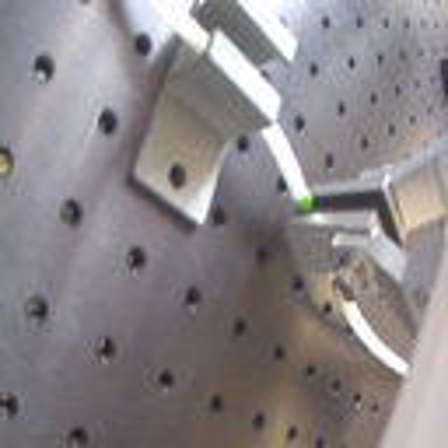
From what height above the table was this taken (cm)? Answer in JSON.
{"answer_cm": 11.5}
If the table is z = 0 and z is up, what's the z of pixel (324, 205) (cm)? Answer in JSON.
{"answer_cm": 2.6}
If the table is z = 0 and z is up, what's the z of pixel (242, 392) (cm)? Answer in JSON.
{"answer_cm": 0.0}
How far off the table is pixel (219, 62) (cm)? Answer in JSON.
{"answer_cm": 2.9}
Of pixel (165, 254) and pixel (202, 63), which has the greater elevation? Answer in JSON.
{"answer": "pixel (202, 63)"}
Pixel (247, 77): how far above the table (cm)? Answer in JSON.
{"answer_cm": 2.9}
